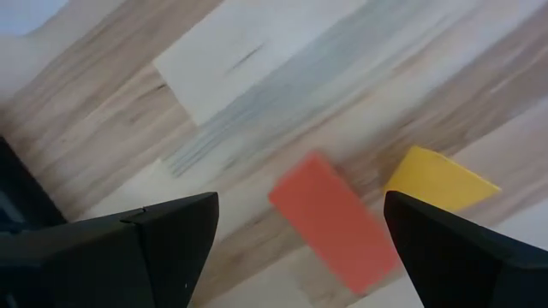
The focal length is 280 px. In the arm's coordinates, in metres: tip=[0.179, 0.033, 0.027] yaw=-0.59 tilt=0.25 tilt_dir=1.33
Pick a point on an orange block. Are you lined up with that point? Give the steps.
Orange block: pixel (314, 200)
Spot straight below the gripper: (302, 190)
Offset right in the image ≈ 0.006 m
Offset up in the image ≈ -0.004 m
Image right, in the arm's axes = (cos(yaw), sin(yaw)) = (cos(-0.59), sin(-0.59)) = (0.831, -0.556)
Image up, in the arm's axes = (-sin(yaw), cos(yaw)) = (0.556, 0.831)
Move = offset right × image right + offset up × image up = 0.006 × (0.831, -0.556) + (-0.004) × (0.556, 0.831) = (0.003, -0.007) m
New position = tip + move = (0.179, 0.033) + (0.003, -0.007) = (0.182, 0.026) m
Length of the move = √(0.003² + (-0.007)²) = 0.008 m
Lined up (within 0.02 m)? 0.008 < 0.02, so yes
